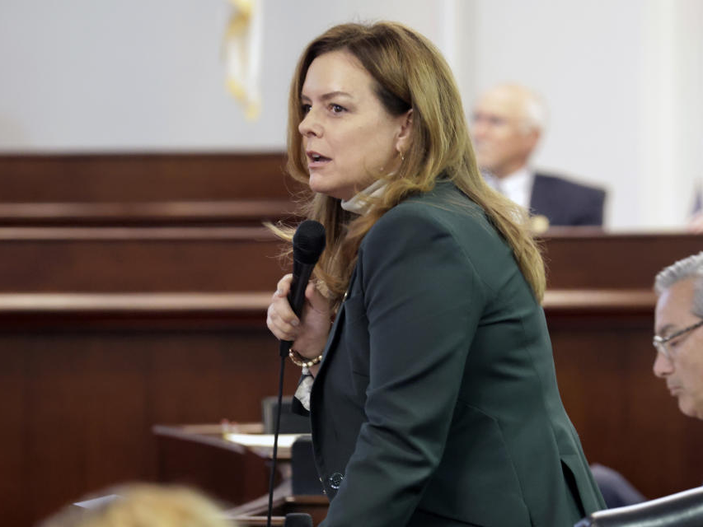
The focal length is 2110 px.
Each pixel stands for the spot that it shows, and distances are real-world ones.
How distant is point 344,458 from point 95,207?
7253mm

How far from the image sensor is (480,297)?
309 centimetres

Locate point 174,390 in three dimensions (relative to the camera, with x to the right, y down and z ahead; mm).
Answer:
(-602, 432, 7163)

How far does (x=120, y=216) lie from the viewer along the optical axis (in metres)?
10.2

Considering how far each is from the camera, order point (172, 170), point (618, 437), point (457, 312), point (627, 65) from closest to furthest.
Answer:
point (457, 312) < point (618, 437) < point (172, 170) < point (627, 65)

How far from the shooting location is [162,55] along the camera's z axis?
16319 millimetres

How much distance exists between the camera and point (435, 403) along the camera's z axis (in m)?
2.99

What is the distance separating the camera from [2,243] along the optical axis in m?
7.37

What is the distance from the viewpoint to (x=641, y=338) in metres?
7.18

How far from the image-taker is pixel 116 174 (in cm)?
1092

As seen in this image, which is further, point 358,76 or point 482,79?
point 482,79

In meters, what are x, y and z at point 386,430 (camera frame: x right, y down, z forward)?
(0.05, 0.24, 2.98)

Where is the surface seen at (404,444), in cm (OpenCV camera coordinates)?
(7, 25, 297)

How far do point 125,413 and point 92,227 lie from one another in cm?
311

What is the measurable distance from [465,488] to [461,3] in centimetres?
1278

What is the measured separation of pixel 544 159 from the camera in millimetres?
15479

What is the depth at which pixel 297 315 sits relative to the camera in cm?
377

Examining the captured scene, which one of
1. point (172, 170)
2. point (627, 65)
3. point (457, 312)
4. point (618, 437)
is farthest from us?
point (627, 65)

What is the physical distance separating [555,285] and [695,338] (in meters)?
2.32

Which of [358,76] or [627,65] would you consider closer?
[358,76]

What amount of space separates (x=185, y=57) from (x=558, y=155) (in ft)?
9.99

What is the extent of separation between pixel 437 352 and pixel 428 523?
1.01 feet

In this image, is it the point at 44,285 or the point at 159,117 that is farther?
the point at 159,117
